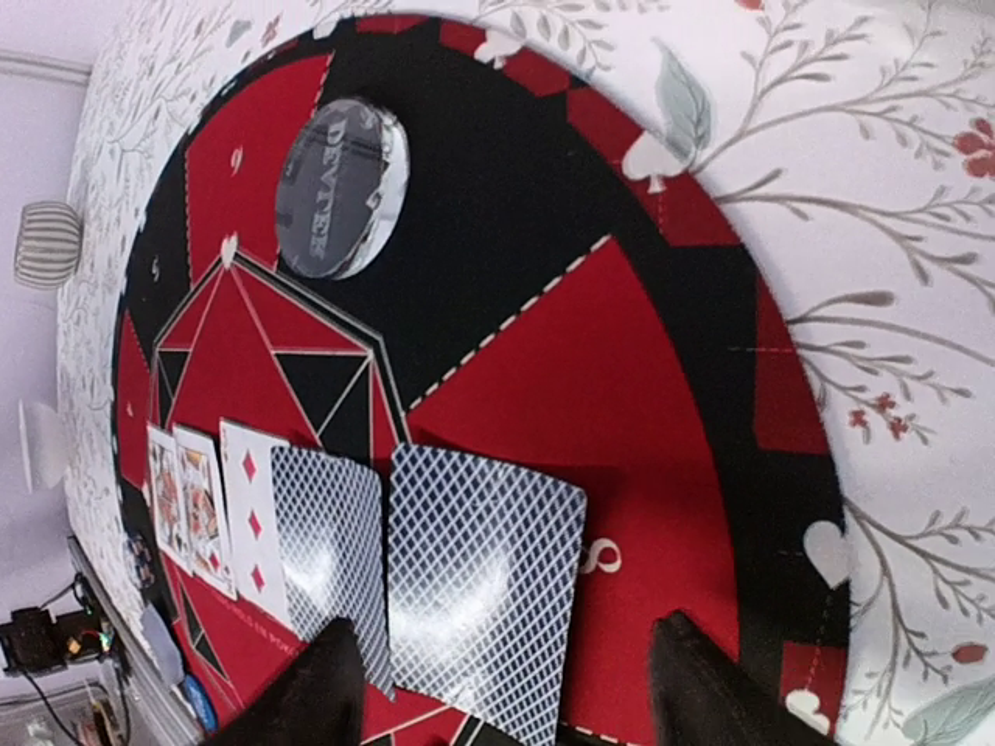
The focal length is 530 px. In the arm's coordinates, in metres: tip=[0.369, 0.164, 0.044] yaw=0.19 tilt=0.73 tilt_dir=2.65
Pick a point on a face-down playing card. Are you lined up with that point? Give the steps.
Face-down playing card: at (485, 532)
Spot straight below the gripper: (571, 594)
Gap right in the image ≈ -0.028 m
Gap up in the image ≈ 0.009 m
Image right, in the arm's axes = (cos(yaw), sin(yaw)) = (cos(0.19), sin(0.19)) = (0.982, 0.189)
Image up, in the arm's axes = (-sin(yaw), cos(yaw)) = (-0.189, 0.982)
Move = gap right · image right + gap up · image up = -0.028 · (0.982, 0.189) + 0.009 · (-0.189, 0.982) = (-0.029, 0.004) m
Target = tip + move = (0.369, 0.164) + (-0.029, 0.004) = (0.340, 0.168) m
Length of the move = √((-0.029)² + 0.004²) = 0.029 m
Lined up (within 0.02 m)? 0.029 ≥ 0.02, so no
